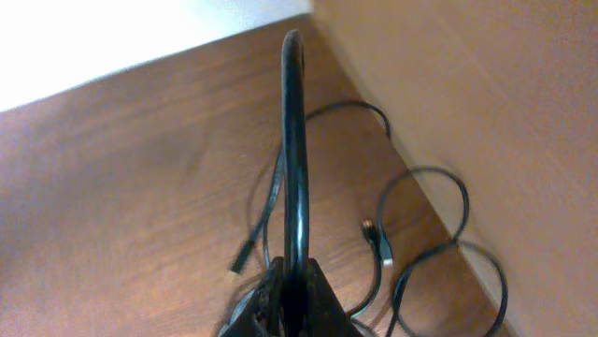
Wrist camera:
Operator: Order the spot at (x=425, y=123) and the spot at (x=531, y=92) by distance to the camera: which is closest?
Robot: The spot at (x=531, y=92).
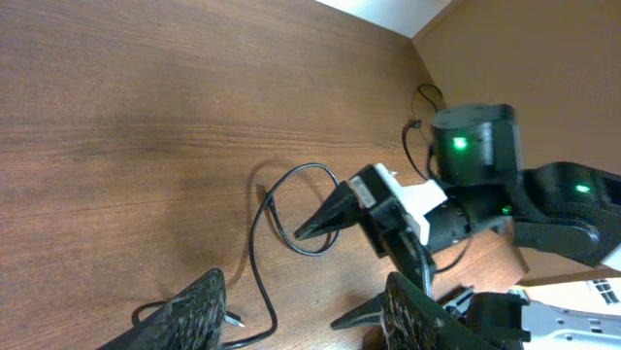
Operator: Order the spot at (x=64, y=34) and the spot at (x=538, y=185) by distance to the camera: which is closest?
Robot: The spot at (x=538, y=185).
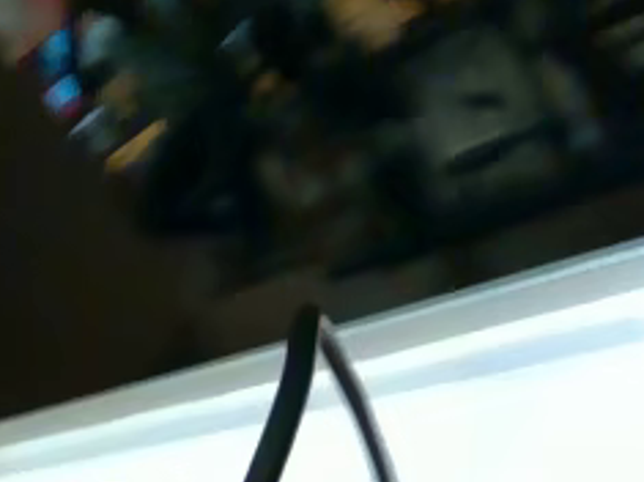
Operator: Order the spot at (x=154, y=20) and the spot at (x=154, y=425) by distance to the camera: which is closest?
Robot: The spot at (x=154, y=425).
